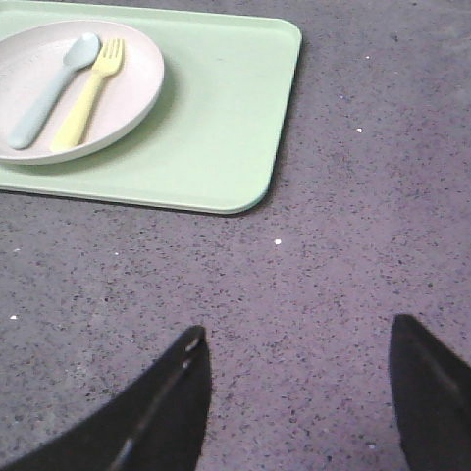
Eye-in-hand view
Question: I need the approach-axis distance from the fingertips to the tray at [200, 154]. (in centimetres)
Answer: 32.7 centimetres

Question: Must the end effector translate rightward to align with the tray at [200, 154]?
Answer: no

